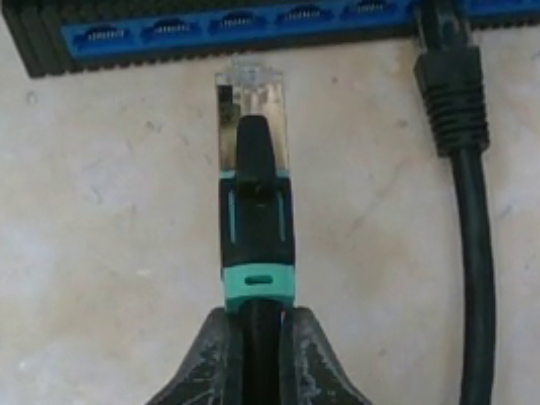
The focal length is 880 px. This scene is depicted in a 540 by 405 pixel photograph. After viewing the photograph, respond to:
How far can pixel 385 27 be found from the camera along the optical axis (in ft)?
0.648

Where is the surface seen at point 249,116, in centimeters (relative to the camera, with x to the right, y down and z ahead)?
(-0.3, -1.4, 14.6)

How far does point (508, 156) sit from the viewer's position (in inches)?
7.75

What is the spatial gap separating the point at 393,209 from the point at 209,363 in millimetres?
86

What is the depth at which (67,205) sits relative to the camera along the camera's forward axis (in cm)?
19.2

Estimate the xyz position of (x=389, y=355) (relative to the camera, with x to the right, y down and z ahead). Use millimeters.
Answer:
(25, 32, 182)

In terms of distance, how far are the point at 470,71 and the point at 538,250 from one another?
0.042 m

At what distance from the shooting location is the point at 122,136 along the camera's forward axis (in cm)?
19.8

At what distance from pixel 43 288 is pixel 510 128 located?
109 millimetres

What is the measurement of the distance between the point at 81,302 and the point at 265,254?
65 millimetres

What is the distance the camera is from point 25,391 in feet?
0.588

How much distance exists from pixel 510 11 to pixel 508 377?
8.2 centimetres

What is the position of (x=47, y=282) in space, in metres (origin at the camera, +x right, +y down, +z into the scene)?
(-0.047, 0.017, 0.187)

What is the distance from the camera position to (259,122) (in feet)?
0.476

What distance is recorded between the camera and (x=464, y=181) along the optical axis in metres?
0.183

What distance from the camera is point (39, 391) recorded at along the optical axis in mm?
179

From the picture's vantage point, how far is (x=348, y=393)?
0.343ft
